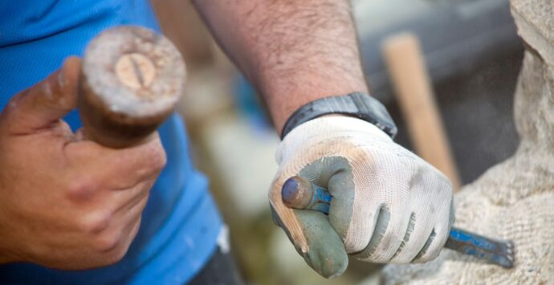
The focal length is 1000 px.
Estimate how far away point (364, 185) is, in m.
0.568
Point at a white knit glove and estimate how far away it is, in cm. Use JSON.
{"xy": [360, 196], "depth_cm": 56.6}
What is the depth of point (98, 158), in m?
0.499
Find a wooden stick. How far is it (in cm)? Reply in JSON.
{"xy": [418, 102], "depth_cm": 112.6}
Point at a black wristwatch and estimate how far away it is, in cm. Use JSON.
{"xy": [344, 107], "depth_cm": 62.4}
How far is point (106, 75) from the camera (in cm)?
45.8
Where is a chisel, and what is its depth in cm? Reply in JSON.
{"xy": [454, 242], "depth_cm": 60.2}
